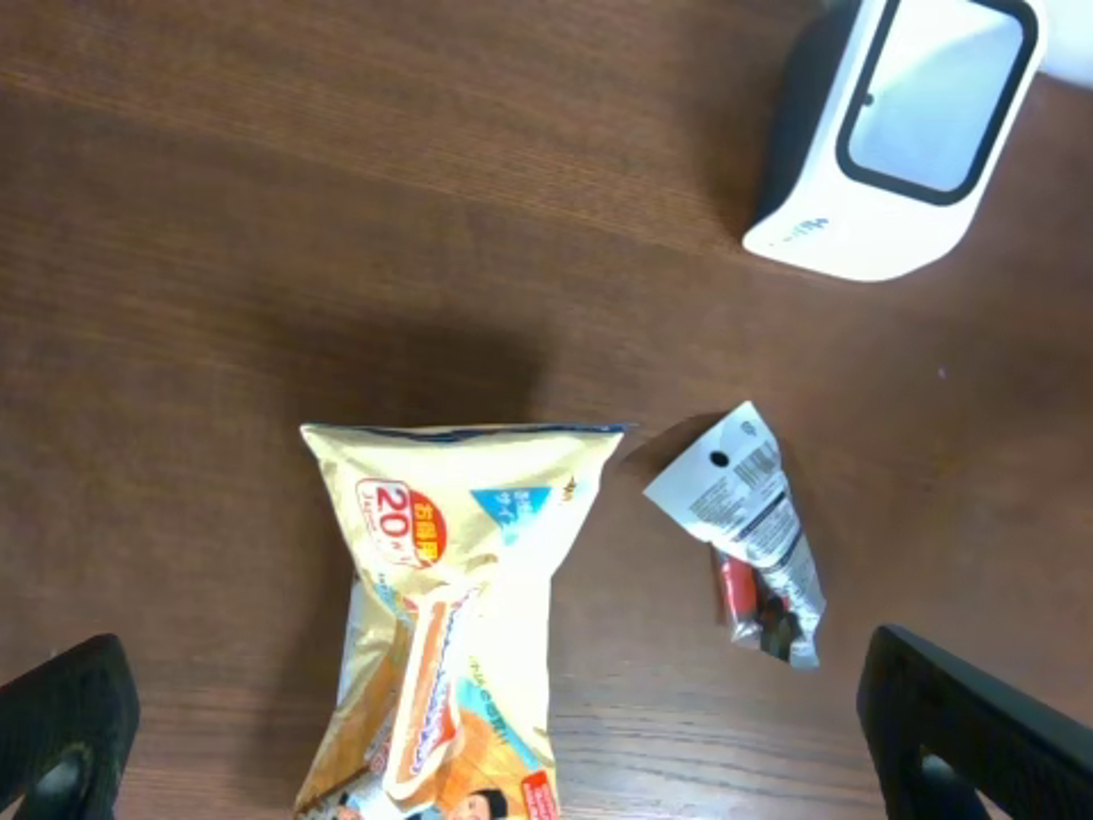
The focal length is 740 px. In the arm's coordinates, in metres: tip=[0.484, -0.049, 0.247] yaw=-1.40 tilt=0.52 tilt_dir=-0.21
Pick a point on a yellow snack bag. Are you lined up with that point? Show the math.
Yellow snack bag: at (463, 499)
Spot straight below the gripper: (398, 513)
Offset right in the picture ≈ 0.025 m
Offset up in the picture ≈ 0.005 m
Picture right, in the arm's axes = (cos(yaw), sin(yaw)) = (cos(-1.40), sin(-1.40)) = (0.170, -0.985)
Picture up, in the arm's axes = (-sin(yaw), cos(yaw)) = (0.985, 0.170)
Move = offset right * picture right + offset up * picture up = 0.025 * (0.170, -0.985) + 0.005 * (0.985, 0.170) = (0.009, -0.024) m
Target = tip + move = (0.484, -0.049) + (0.009, -0.024) = (0.493, -0.073) m
Distance to move = sqrt(0.009^2 + (-0.024)^2) = 0.026 m
Lined up (within 0.02 m)? 0.026 >= 0.02, so no
